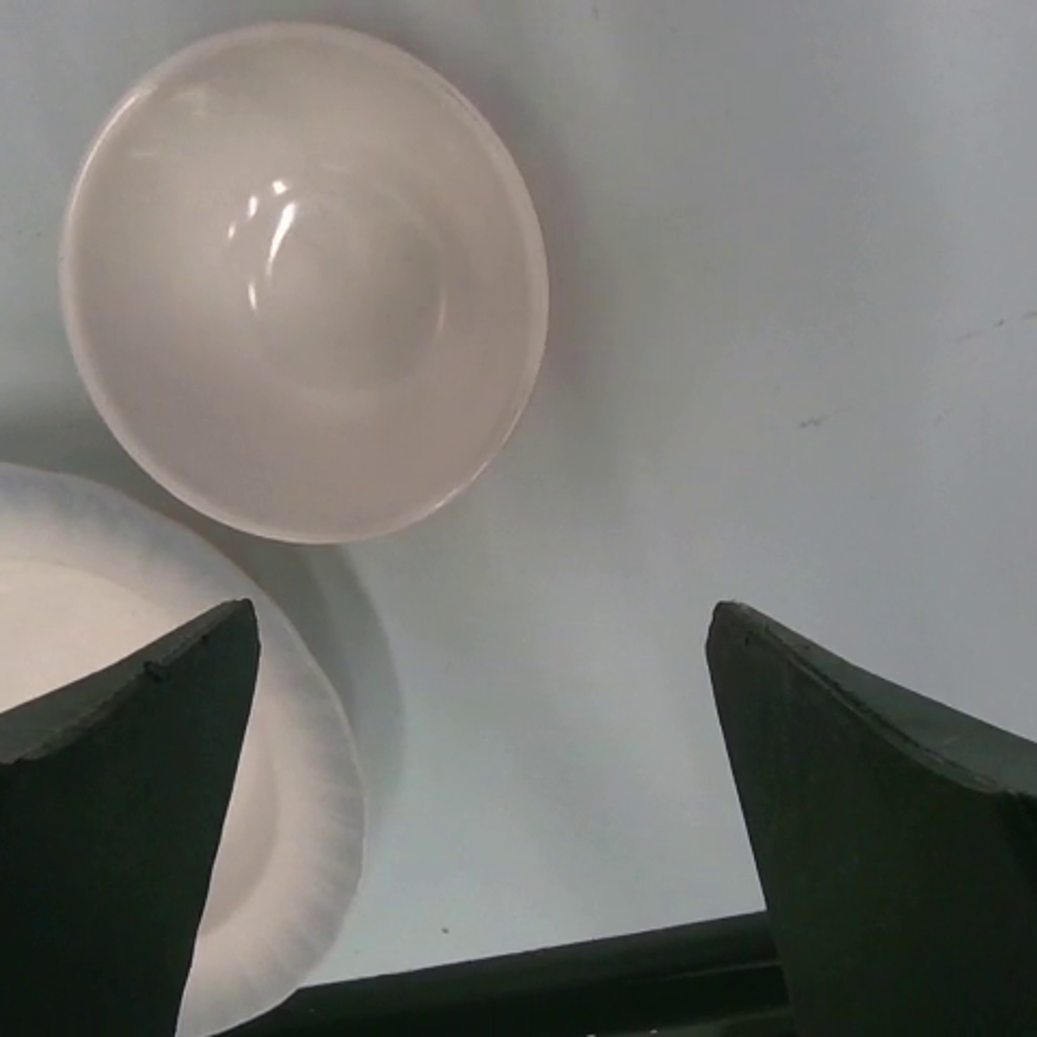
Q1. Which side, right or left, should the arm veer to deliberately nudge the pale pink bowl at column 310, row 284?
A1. Left.

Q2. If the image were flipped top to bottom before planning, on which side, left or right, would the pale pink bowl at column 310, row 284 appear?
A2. Left.

